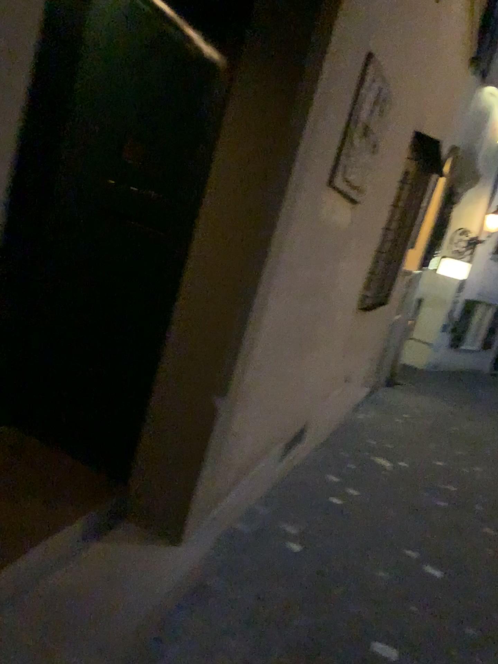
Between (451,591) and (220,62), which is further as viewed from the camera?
(451,591)

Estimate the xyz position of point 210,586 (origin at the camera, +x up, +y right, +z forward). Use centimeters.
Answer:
(-111, -16, 234)

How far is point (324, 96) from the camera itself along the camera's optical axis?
2.18 meters

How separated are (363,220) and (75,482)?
2.77 meters

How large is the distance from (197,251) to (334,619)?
1729 mm

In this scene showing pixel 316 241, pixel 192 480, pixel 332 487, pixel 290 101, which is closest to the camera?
pixel 290 101

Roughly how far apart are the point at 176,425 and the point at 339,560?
1.50 metres

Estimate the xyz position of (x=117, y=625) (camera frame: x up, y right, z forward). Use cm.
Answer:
(-97, -42, 178)

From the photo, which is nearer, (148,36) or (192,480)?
(148,36)

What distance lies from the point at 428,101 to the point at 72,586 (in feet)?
14.2

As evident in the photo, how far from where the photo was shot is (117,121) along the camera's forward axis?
84.4 inches

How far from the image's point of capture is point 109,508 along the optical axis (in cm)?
229

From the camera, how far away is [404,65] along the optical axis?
142 inches

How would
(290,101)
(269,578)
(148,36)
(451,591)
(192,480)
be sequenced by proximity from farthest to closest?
(451,591), (269,578), (192,480), (148,36), (290,101)

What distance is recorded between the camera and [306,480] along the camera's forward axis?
425 cm

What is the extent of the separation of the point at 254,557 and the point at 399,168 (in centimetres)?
346

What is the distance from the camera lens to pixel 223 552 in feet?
8.72

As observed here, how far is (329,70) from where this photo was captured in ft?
7.00

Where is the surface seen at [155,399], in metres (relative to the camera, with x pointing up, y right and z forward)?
(-0.30, -0.37, 2.21)

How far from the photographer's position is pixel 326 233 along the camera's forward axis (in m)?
3.05

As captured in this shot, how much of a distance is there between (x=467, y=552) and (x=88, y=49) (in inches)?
156

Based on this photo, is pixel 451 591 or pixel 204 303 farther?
pixel 451 591

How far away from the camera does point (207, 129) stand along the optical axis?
2.02 m
